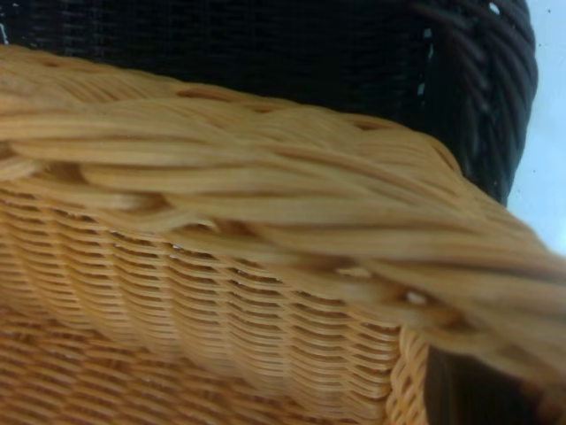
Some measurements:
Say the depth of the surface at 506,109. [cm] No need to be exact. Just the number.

13

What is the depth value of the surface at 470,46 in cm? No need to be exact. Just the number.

13

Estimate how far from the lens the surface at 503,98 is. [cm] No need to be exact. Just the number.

13

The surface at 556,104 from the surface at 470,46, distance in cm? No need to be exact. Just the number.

16

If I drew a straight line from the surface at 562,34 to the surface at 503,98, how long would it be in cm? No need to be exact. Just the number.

14

